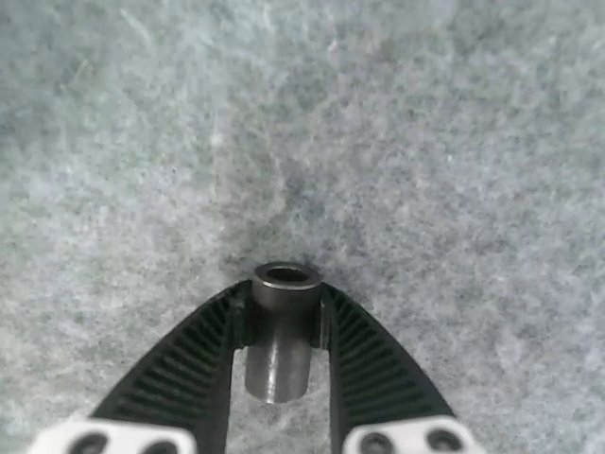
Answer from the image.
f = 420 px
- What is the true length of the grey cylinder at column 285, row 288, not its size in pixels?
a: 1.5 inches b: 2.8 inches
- a
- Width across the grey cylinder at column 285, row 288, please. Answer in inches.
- 0.6 inches.
